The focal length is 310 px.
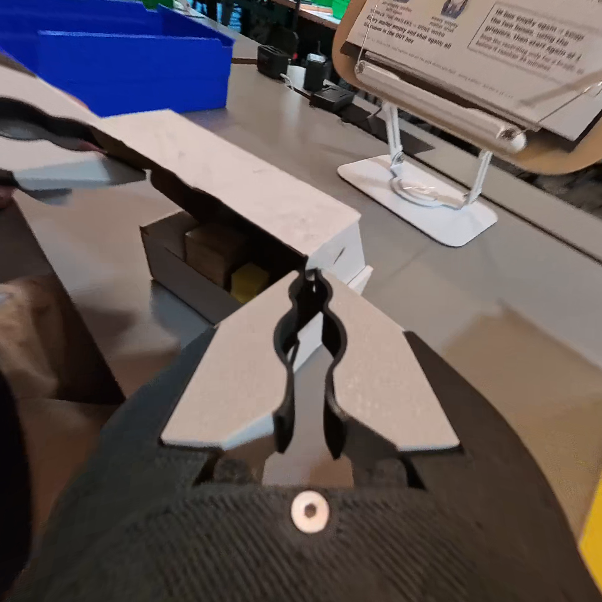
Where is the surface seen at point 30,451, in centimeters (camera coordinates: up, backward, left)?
(-11.2, -24.1, 20.1)

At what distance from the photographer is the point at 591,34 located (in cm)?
25.1

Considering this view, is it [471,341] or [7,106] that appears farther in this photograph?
[471,341]

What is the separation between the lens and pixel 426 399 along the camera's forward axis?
0.072 m

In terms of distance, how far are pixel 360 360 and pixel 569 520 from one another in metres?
0.239

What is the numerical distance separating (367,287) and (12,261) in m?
0.844

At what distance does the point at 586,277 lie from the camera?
0.408 metres

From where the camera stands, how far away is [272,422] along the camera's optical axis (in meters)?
0.069

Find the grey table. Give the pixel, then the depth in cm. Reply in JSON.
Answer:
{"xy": [462, 288], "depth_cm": 34.7}

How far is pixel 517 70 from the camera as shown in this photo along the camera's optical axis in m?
0.282

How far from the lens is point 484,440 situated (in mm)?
64

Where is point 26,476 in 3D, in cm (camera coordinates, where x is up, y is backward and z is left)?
(-12.0, -22.2, 18.7)

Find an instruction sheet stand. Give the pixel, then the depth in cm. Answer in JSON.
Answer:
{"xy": [462, 88], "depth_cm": 30.9}

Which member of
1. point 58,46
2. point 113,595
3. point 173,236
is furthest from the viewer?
point 58,46

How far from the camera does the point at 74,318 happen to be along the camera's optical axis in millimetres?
341

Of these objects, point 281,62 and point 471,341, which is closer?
point 471,341

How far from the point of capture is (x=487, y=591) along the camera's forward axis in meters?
0.042

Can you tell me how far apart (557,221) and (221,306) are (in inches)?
23.10

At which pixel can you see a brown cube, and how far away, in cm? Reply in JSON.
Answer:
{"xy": [214, 252], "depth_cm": 22.7}

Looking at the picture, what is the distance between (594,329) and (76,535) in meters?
0.463

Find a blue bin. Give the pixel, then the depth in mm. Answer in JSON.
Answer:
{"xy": [122, 60], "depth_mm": 413}
